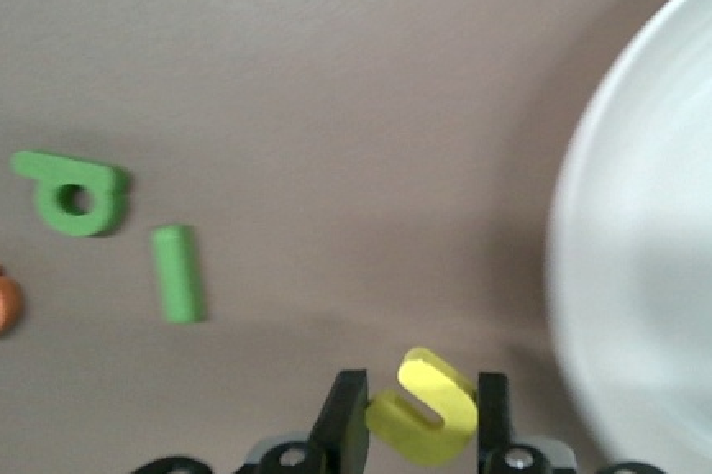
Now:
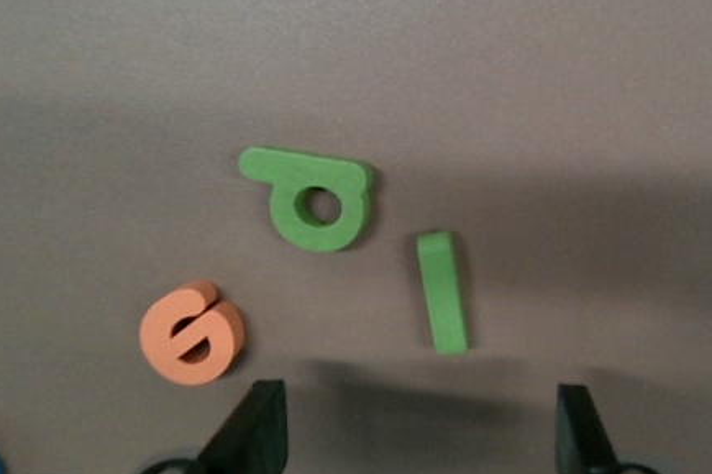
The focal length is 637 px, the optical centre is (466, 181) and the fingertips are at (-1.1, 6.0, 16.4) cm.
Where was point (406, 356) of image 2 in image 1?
[149, 325]
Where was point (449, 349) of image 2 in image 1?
[177, 318]
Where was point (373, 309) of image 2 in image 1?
[122, 285]
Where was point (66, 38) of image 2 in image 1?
out of view
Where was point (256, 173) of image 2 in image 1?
[24, 170]
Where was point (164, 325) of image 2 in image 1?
out of view
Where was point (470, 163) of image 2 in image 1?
[200, 173]
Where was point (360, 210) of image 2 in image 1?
[111, 205]
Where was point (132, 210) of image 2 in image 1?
out of view
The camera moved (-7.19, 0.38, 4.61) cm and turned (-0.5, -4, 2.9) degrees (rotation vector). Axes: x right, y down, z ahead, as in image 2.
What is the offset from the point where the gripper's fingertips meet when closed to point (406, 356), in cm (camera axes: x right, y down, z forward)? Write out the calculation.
Match in image 1: (149, 325)
Lens distortion: small
Without the rotation = (149, 325) rotated by (0.5, 4, -2.9) degrees = (210, 329)
Shift in x = 210 - 406 = -196 px
Pixels from centre = 210 - 466 = -256 px
Depth = (focal length * move right - pixels from centre * move ahead) / shift = (637 * (-7.19) - (-256) * 4.61) / (-196) = (-4580.03 - (-1180.16)) / (-196) = -3399.87 / (-196) = 17.3 cm
Right of the camera = (x - centre x) * depth / focal length = (406 - 466) * 17.3 / 637 = -1.6 cm
Down from the camera = (y - centre y) * depth / focal length = (356 - 181) * 17.3 / 637 = 4.8 cm
Offset = (right, down, depth) - fingertips = (-1.6, 4.8, 17.3) - (-1.1, 6.0, 16.4) = (-0.5, -1.2, 0.9) cm
Between the fingers? maybe
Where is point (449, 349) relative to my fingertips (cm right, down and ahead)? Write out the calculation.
Match in image 1: (177, 318)
Lens distortion: small
Without the rotation = (177, 318) rotated by (0.5, 4, -2.9) degrees = (236, 321)
Shift in x = 236 - 449 = -213 px
Pixels from centre = 236 - 466 = -230 px
Depth = (focal length * move right - pixels from centre * move ahead) / shift = (637 * (-7.19) - (-230) * 4.61) / (-213) = (-4580.03 - (-1060.3)) / (-213) = -3519.73 / (-213) = 16.5 cm
Right of the camera = (x - centre x) * depth / focal length = (449 - 466) * 16.5 / 637 = -0.4 cm
Down from the camera = (y - centre y) * depth / focal length = (349 - 181) * 16.5 / 637 = 4.4 cm
Offset = (right, down, depth) - fingertips = (-0.4, 4.4, 16.5) - (-1.1, 6.0, 16.4) = (0.7, -1.6, 0.1) cm
Between the fingers? maybe
